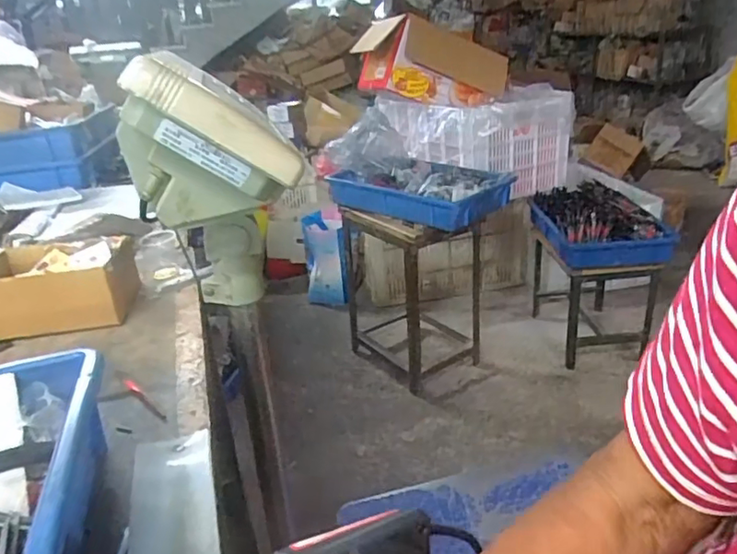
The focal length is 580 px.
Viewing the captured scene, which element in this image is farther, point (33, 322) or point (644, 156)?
point (644, 156)

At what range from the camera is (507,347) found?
1.730 metres

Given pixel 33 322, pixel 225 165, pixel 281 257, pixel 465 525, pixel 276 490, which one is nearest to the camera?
pixel 225 165

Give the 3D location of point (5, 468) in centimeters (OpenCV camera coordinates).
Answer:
(-24.5, 12.9, 40.0)

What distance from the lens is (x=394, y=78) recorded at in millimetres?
1881

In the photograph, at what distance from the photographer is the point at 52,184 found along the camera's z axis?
3.987 feet

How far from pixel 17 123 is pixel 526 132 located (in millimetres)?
1359

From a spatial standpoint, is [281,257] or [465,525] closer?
[465,525]

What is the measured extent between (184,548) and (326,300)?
1716 millimetres

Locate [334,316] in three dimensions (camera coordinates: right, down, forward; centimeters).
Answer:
(-11.8, 13.9, 203.8)

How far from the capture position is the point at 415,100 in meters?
1.960

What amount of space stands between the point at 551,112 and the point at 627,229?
520 mm

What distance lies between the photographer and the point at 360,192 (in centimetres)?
149.7

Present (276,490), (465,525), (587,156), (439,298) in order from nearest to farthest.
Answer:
(276,490) → (465,525) → (439,298) → (587,156)

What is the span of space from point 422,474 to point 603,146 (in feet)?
6.364

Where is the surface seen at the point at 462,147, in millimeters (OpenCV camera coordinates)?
(286, -390, 1730)

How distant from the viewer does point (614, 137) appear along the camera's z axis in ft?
8.688

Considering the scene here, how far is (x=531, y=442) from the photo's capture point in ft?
4.406

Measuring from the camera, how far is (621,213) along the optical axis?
1534 millimetres

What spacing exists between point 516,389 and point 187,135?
1.273 meters

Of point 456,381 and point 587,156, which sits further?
point 587,156

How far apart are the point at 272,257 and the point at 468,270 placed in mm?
784

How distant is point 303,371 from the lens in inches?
68.02
